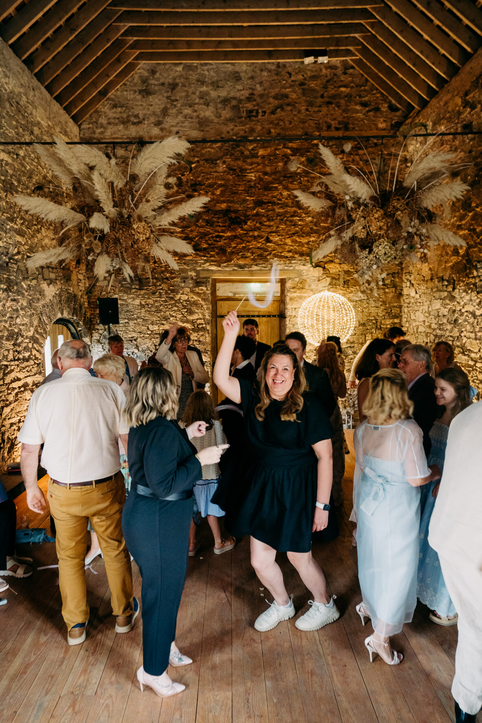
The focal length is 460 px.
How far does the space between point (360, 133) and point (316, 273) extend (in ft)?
7.85

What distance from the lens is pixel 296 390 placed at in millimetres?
2461

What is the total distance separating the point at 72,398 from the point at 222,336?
5.83 metres

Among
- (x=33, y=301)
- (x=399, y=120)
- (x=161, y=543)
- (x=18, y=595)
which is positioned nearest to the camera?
(x=161, y=543)

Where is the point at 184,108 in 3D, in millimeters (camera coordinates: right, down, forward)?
(-932, -4191, 7562)

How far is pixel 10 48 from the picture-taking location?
535cm

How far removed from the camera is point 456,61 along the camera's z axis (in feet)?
18.1

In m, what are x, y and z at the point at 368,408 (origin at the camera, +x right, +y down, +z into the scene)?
(0.66, 0.24, 2.36)

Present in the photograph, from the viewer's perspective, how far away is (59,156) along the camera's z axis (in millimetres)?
3715

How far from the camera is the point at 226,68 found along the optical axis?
7465 mm

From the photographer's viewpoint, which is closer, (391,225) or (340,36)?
(391,225)

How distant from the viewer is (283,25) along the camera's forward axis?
650 cm

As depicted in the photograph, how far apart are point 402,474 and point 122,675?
1.74m

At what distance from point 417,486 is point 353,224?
8.89 feet

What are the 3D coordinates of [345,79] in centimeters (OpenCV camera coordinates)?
(171, -462, 748)

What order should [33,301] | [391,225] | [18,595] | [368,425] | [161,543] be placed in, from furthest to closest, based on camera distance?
[33,301], [391,225], [18,595], [368,425], [161,543]

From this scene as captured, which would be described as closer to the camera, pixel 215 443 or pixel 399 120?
pixel 215 443

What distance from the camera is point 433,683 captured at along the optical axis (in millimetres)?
2223

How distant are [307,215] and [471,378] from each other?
3.89 m

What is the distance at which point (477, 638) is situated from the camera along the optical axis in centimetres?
178

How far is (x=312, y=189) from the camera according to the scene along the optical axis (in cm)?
411

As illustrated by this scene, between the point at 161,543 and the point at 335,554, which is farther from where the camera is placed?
the point at 335,554

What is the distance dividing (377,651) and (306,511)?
79 cm
